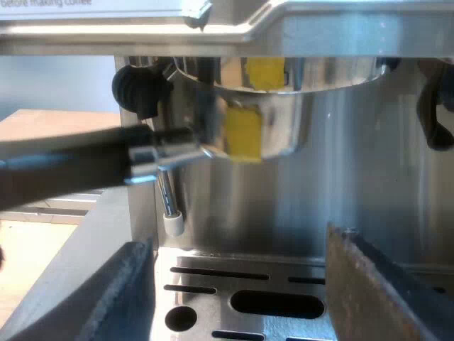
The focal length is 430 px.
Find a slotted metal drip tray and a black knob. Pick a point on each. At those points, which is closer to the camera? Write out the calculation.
Slotted metal drip tray: pixel (213, 284), depth ~ 28.0 cm
Black knob: pixel (138, 89), depth ~ 24.1 cm
Depths: 24.1 < 28.0
Closer: black knob
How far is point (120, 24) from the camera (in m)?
0.123
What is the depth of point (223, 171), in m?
0.272
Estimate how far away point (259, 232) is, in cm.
29.2
